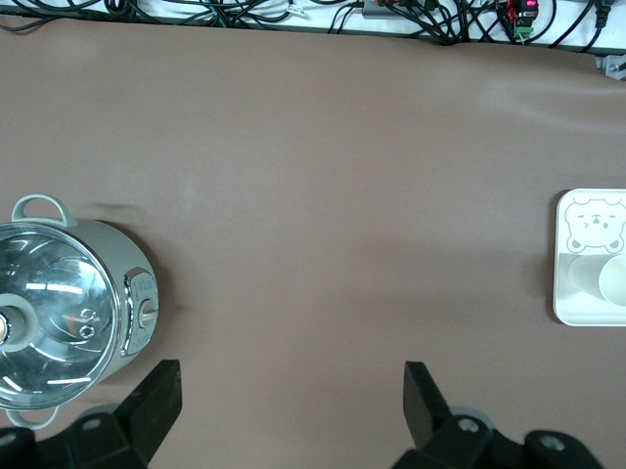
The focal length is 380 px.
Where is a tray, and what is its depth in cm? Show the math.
Pixel: (568, 294)
Edge pixels: (589, 189), (589, 325)
Size in the image = 325 - 189 = 136 px
True size ~ 22.0 cm
Distance = focal length * true size / size in the image = 380 * 22.0 / 136 = 61.5 cm
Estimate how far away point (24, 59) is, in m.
0.60
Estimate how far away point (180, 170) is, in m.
0.60
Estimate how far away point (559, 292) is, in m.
0.60
